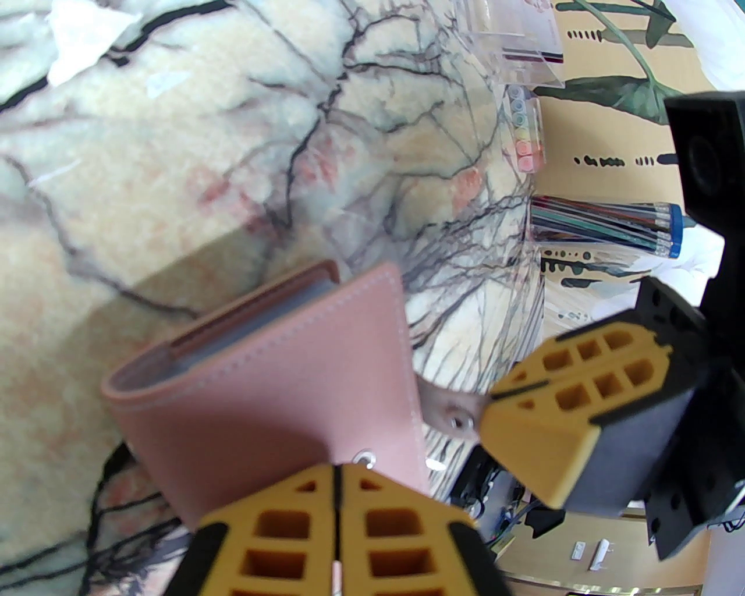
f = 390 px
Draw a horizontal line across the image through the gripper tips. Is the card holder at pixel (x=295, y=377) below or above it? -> above
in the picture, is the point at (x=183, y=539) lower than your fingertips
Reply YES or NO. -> YES
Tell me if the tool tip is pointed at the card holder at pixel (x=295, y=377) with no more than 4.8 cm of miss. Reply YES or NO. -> YES
